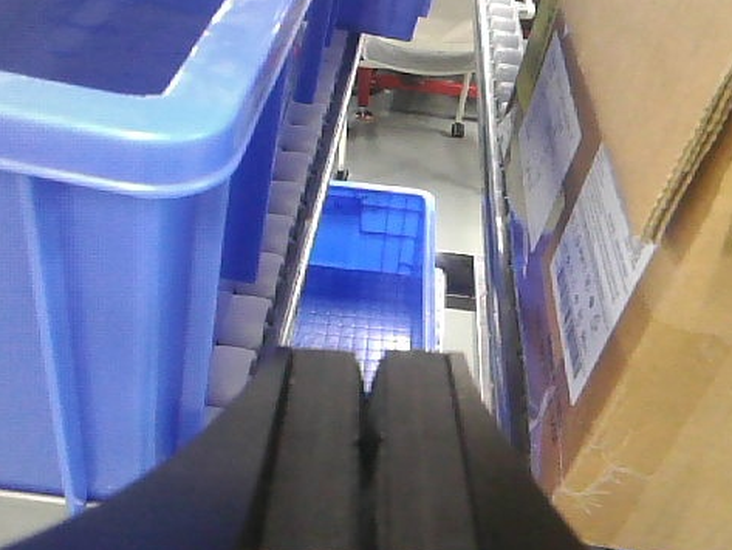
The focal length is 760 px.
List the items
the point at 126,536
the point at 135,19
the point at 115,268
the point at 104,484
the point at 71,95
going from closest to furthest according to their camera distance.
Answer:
the point at 126,536 < the point at 71,95 < the point at 115,268 < the point at 104,484 < the point at 135,19

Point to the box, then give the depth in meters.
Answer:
[709,259], 0.195 meters

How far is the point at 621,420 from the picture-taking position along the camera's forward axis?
0.818 feet

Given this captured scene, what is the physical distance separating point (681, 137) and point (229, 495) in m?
0.158

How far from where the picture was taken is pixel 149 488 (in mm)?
79

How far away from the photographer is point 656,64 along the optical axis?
22.1cm

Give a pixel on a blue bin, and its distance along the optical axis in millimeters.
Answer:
[61, 211], 178 millimeters

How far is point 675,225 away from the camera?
198 millimetres

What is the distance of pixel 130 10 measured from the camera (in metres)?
0.570

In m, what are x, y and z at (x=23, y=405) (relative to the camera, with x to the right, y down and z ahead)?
(-0.105, 0.040, 0.237)

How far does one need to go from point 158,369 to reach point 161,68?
35.2 cm

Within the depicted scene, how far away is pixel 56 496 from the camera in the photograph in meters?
0.274

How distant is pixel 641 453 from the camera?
0.258m

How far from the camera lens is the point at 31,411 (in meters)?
0.239

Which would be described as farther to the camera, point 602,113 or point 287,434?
point 602,113

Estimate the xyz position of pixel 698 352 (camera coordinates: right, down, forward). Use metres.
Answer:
(0.094, 0.022, 0.220)

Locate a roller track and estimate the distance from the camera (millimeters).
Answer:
[253, 327], 366 millimeters

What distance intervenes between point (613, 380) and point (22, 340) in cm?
17.8

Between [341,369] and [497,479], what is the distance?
0.032 metres

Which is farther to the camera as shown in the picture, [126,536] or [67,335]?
[67,335]
